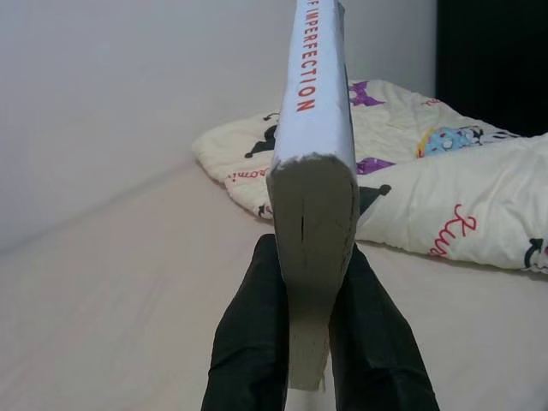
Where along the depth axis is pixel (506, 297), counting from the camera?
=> about 44.6 cm
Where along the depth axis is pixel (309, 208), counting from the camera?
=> about 6.4 cm
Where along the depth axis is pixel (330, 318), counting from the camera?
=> about 8.2 cm
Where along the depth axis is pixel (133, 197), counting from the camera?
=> about 90.7 cm
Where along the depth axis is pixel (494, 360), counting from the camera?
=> about 38.9 cm
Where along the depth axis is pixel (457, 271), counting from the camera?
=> about 49.9 cm
